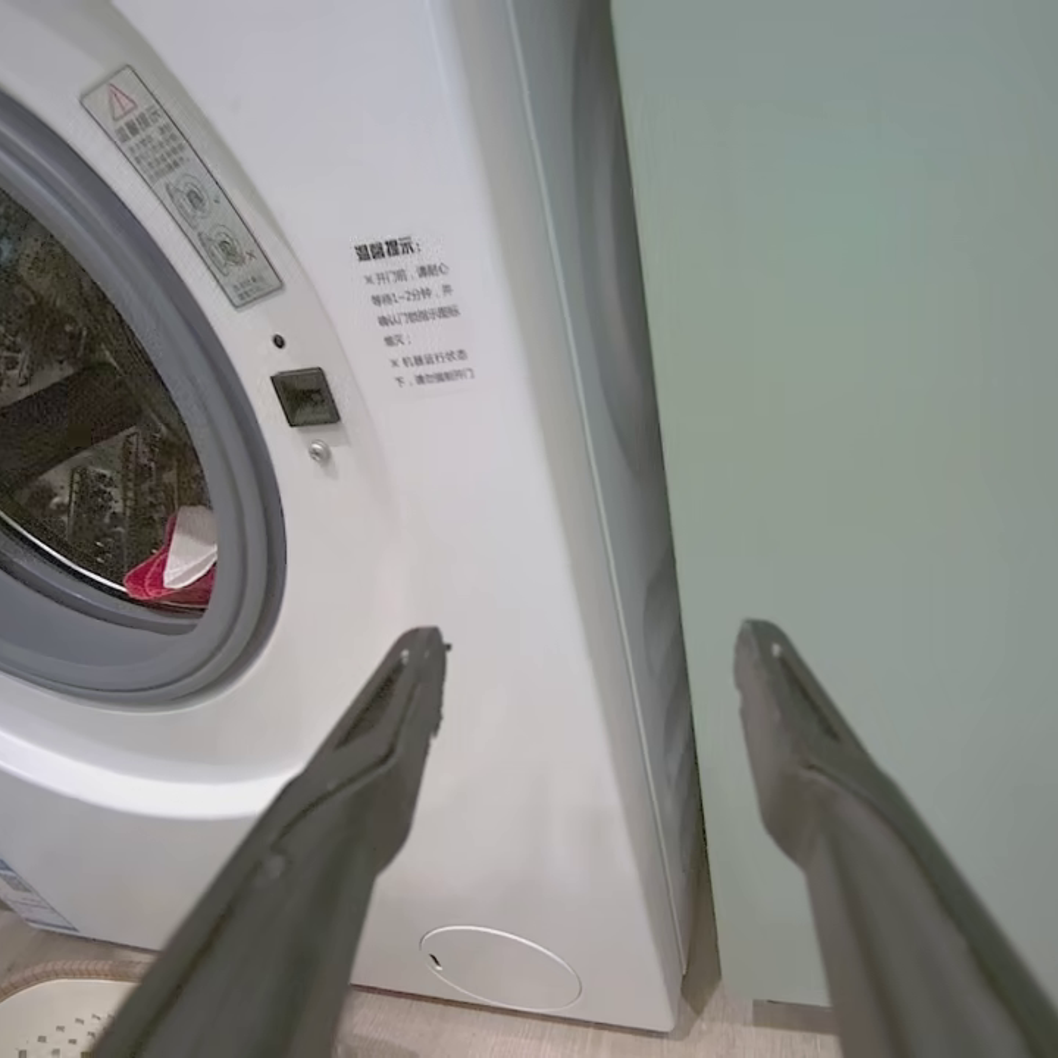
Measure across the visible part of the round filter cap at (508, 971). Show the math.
True size: about 10.8 cm
Endpoints: (419, 949), (580, 989)
Size in the image = sqrt((580 - 419)^2 + (989 - 949)^2) = 166 px
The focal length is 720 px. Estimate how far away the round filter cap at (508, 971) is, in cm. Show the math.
Depth = focal length * true size / size in the image = 720 * 10.8 / 166 = 46.8 cm
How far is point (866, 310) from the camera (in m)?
0.21
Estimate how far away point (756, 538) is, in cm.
25.4
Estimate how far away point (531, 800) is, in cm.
35.4
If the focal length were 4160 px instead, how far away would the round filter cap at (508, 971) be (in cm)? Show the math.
Depth = focal length * true size / size in the image = 4160 * 10.8 / 166 = 270.7 cm
